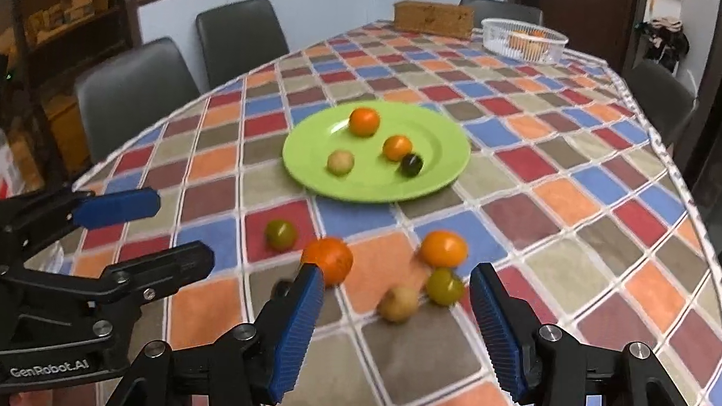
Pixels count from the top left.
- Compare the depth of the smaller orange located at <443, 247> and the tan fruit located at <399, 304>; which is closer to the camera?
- It looks like the tan fruit is nearer.
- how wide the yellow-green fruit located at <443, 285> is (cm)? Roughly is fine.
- 3 cm wide.
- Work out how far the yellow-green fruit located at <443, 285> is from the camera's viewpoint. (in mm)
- It's roughly 222 mm from the lens.
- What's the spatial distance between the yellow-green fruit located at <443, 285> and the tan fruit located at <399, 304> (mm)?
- Somewhere around 35 mm.
